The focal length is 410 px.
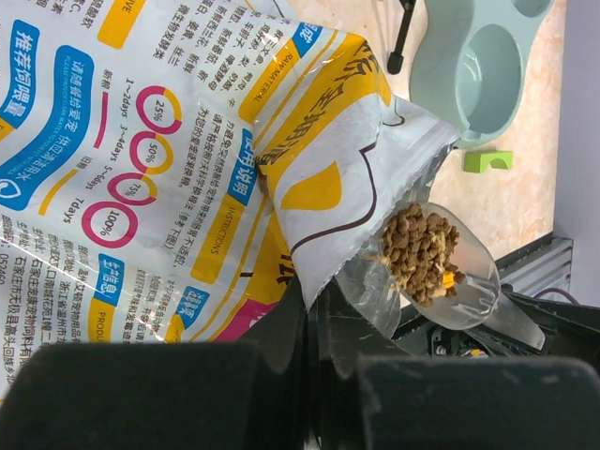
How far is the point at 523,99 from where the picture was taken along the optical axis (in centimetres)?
59.3

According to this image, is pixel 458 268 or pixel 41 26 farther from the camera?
pixel 458 268

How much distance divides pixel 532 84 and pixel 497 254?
10.42 inches

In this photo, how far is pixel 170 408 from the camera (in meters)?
0.031

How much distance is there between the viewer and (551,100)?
0.634m

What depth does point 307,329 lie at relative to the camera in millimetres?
93

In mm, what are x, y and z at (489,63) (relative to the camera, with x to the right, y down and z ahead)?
(243, -207, 505)

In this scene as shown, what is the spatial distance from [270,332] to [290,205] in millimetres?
48

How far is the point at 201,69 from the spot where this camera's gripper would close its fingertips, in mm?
97

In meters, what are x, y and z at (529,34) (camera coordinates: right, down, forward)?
(0.282, -0.235, 0.483)

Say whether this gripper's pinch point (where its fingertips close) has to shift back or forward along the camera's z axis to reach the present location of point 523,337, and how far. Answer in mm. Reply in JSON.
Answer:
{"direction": "forward", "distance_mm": 146}

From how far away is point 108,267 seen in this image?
15.2 centimetres

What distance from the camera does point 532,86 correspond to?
23.57 inches

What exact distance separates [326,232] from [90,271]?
9.3 cm

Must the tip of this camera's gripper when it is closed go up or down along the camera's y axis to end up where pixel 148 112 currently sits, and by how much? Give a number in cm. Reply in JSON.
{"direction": "up", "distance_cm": 6.6}

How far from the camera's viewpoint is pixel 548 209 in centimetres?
69.3

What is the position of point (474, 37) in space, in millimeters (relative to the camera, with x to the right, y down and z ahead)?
(210, -224, 474)

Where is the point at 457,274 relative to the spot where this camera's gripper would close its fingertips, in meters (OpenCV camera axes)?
(0.098, 0.013, 0.114)

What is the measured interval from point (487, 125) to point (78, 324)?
0.499 meters

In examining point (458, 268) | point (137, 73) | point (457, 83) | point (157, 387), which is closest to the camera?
point (157, 387)

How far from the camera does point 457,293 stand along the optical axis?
10.42 inches

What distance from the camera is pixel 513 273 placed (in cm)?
66.2

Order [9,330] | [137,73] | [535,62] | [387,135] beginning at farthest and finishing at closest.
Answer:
[535,62] → [137,73] → [9,330] → [387,135]

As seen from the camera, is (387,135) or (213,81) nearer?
(387,135)

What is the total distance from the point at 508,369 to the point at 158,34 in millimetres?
176

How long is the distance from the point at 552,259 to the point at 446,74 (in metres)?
0.483

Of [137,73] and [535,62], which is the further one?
[535,62]
